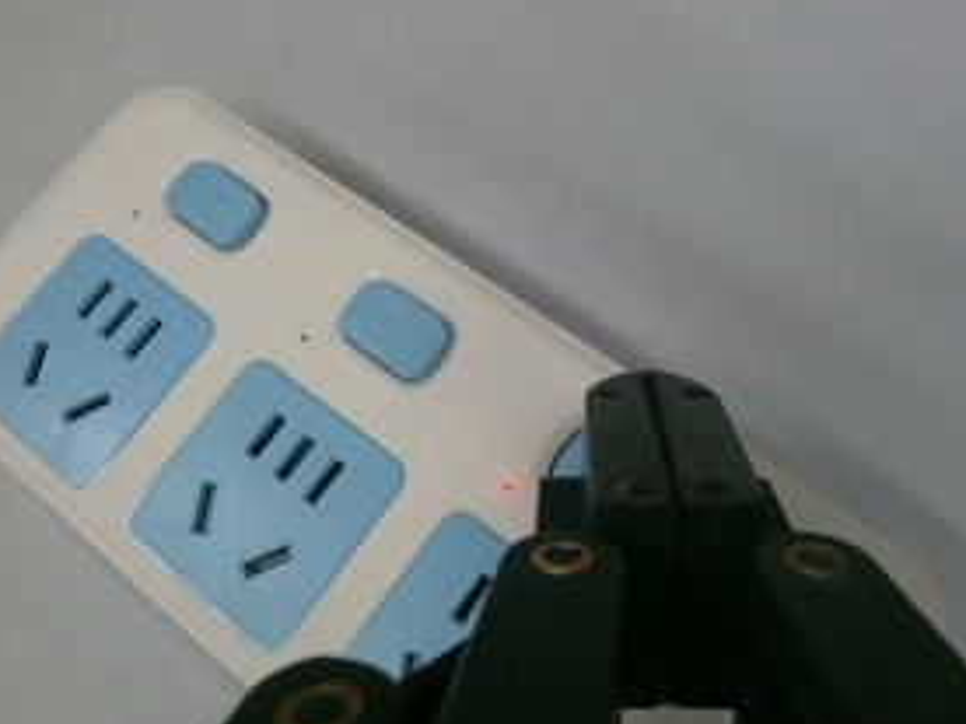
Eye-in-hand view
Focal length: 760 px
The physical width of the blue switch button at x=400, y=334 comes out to 1 centimetre.
